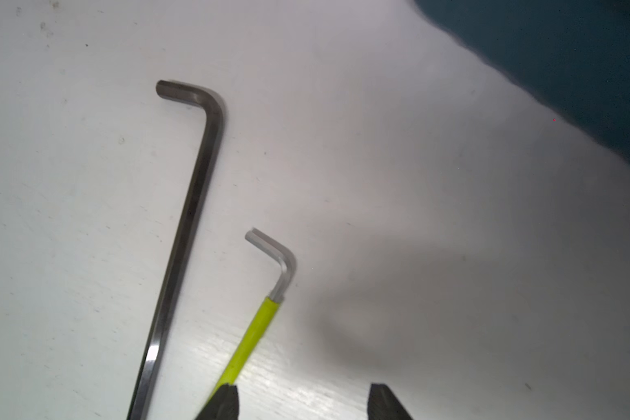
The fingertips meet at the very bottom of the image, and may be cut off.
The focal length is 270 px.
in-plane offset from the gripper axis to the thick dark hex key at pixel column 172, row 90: 0.069 metres left, 0.091 metres up
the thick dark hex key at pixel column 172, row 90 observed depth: 0.150 metres
